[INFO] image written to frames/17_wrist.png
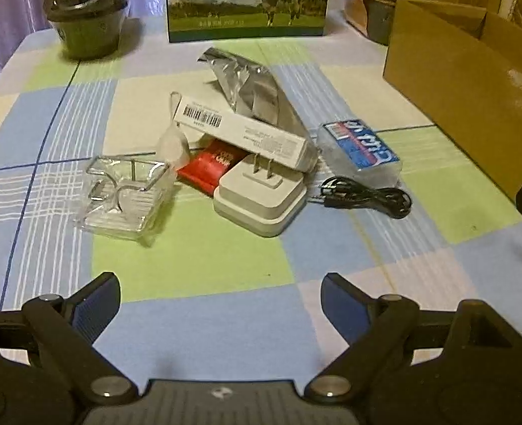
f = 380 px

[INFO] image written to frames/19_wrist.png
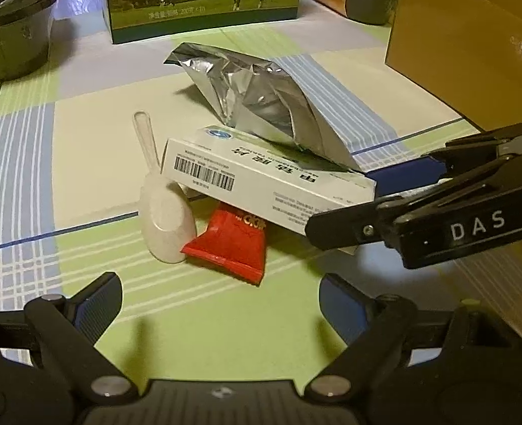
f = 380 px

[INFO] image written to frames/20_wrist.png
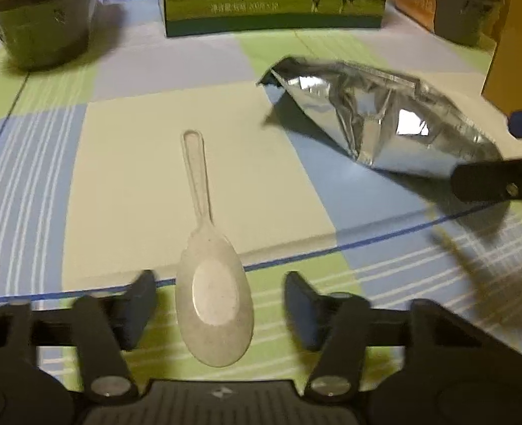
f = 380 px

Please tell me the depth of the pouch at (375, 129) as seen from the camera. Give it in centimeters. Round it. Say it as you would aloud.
Twenty-two centimetres

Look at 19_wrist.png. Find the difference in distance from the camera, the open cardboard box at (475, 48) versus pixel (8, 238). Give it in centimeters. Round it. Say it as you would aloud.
Ten centimetres

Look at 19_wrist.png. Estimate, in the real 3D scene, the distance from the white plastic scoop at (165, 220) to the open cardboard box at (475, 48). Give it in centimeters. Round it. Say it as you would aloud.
Thirty-three centimetres

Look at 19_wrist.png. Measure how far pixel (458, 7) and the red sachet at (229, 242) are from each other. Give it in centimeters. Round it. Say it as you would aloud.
Thirty-two centimetres

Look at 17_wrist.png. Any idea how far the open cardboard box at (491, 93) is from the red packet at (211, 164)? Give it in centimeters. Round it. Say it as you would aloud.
Thirty centimetres

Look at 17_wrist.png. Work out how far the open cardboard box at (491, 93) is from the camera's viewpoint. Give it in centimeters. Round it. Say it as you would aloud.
Thirty-four centimetres

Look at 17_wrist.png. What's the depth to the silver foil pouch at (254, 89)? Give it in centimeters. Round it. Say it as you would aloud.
Thirty-four centimetres

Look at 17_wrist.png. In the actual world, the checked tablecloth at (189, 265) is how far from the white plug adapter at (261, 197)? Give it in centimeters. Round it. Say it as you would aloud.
Eight centimetres

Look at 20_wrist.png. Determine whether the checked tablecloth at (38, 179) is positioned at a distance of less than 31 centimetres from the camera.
Yes

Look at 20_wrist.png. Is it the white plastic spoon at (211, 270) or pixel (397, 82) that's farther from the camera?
Pixel (397, 82)

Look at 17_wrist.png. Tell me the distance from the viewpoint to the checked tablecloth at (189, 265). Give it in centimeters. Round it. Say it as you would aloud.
Twenty-seven centimetres

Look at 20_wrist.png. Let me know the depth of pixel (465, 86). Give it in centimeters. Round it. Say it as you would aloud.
Thirty-five centimetres

